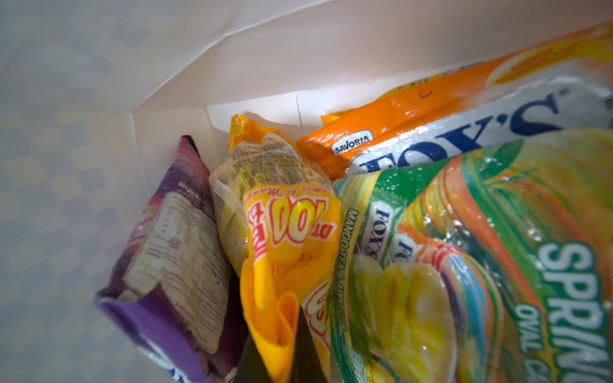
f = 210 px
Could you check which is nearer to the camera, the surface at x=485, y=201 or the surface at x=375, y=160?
the surface at x=485, y=201
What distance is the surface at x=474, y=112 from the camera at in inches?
4.0 in
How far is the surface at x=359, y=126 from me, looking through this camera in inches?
5.3 in
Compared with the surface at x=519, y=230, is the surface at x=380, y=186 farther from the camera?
yes
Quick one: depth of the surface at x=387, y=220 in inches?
4.6 in
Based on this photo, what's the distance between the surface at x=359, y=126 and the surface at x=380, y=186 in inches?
1.6 in
